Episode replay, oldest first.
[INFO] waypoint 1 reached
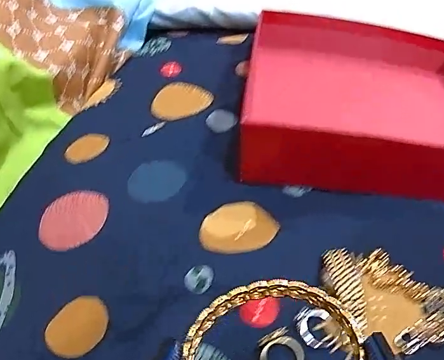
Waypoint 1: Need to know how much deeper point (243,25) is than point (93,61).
0.077 meters.
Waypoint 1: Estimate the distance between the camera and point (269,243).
0.224 meters.
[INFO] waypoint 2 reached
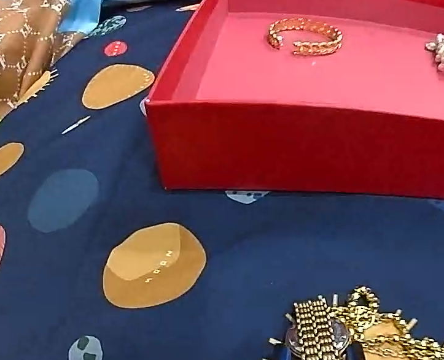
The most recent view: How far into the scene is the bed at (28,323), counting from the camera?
0.136 meters.
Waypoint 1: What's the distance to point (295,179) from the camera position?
0.255 meters.
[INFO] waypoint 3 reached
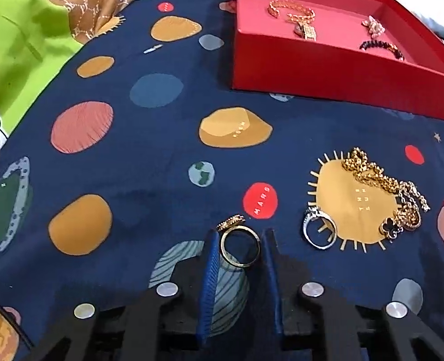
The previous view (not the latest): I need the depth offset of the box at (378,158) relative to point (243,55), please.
-0.120 meters.
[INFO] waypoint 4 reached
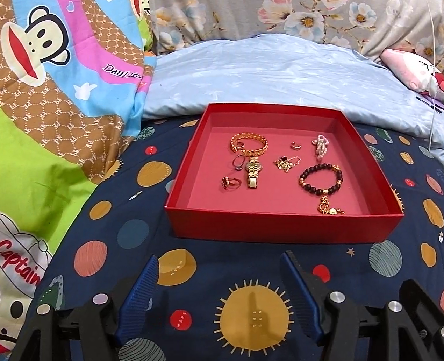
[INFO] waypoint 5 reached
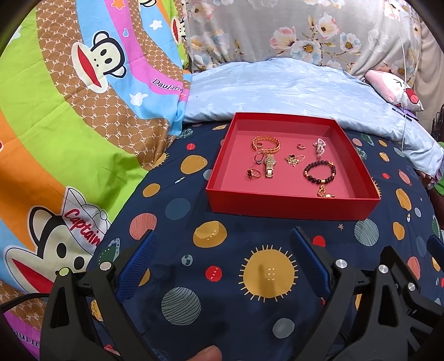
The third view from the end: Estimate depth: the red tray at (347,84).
0.185 meters.
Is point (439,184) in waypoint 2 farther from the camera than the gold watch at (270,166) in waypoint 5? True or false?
False.
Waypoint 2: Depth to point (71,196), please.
0.186 meters.
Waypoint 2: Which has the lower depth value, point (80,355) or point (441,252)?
Point (80,355).
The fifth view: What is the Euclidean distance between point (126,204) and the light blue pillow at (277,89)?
0.590 meters.
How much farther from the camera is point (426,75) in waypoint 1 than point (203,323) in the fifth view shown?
0.270 meters.
